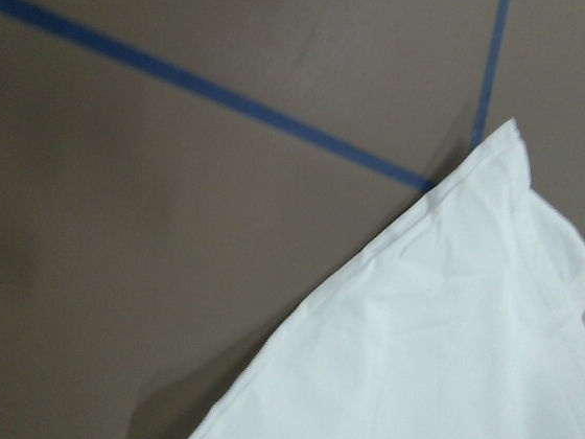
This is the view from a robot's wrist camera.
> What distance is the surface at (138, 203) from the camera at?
About 0.234m.
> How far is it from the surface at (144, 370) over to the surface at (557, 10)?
About 0.400m.
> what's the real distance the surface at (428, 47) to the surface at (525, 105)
About 0.101m.
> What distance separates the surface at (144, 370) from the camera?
About 0.237m.
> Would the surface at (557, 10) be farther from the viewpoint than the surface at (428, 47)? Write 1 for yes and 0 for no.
1
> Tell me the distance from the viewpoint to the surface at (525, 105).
About 0.369m.
